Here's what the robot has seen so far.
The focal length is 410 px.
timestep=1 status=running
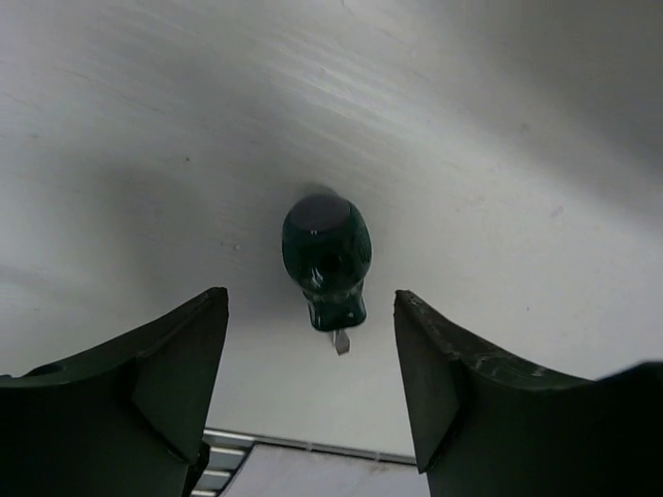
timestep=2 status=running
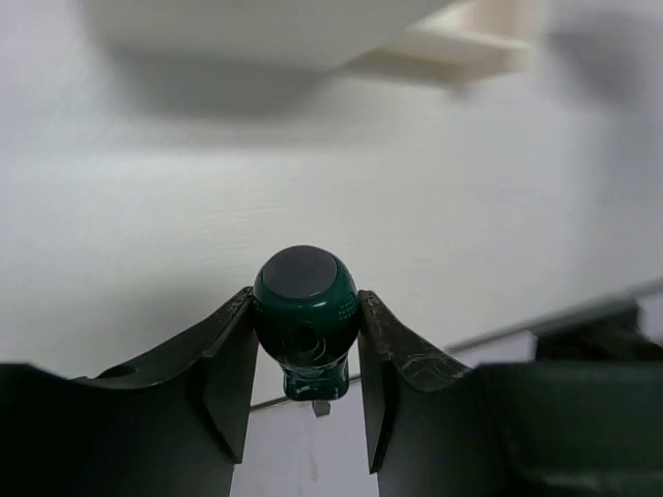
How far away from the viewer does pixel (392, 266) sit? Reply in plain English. Approximately 38.5 centimetres.
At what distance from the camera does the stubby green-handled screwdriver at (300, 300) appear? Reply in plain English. 11.9 centimetres or so.
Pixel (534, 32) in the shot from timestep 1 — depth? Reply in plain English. Around 13.7 centimetres.
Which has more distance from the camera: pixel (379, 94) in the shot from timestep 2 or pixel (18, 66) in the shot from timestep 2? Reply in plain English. I think pixel (379, 94) in the shot from timestep 2.
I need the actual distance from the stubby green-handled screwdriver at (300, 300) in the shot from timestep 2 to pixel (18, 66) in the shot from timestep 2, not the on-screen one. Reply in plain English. Estimated: 26.1 centimetres.
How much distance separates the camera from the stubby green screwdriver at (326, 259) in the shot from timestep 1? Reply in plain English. The depth is 14.3 centimetres.
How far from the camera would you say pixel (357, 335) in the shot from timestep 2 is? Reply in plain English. I'd say 9.8 centimetres.
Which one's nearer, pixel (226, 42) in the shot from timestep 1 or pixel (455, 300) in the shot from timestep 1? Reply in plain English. That would be pixel (226, 42) in the shot from timestep 1.
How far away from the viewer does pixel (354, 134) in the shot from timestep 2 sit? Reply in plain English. It's about 34.8 centimetres away.
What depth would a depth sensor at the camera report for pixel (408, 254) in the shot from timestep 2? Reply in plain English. 39.1 centimetres.
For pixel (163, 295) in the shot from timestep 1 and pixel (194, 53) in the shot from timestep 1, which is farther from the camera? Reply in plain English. My answer is pixel (163, 295) in the shot from timestep 1.
